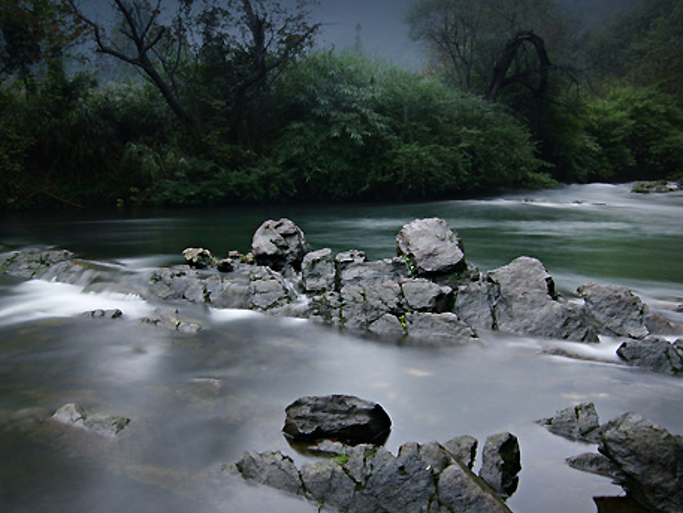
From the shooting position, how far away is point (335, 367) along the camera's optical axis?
4123 mm

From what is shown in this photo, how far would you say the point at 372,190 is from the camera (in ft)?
45.7

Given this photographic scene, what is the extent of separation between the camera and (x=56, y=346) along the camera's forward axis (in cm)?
438

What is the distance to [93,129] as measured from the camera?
14.2 metres

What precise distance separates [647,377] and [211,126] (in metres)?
12.9

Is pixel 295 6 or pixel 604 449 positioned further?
pixel 295 6

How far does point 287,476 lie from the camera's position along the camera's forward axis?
7.84 ft

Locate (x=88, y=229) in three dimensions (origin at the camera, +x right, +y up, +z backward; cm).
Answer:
(-472, 50, -1061)

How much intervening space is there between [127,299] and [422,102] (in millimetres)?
10119

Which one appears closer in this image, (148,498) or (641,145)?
(148,498)

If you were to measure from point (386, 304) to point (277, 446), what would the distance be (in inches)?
94.3

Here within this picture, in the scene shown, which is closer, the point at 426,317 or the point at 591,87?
the point at 426,317

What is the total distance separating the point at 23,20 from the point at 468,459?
13.6 m

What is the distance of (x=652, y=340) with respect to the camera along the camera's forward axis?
4090 mm

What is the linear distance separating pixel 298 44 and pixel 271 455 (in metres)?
13.2

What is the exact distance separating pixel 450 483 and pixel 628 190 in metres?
13.6

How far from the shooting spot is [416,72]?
48.0 ft

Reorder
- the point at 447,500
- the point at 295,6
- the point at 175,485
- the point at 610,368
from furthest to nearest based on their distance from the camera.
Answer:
1. the point at 295,6
2. the point at 610,368
3. the point at 175,485
4. the point at 447,500

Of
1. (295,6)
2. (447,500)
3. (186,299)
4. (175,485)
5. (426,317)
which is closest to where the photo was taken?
(447,500)

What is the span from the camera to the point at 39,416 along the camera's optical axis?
3.12 m

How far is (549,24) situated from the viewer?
13.6 metres

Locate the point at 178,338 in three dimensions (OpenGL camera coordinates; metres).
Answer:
(-1.33, -0.67, -4.63)

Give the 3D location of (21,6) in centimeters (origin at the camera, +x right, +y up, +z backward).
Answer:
(-667, 519, -1195)
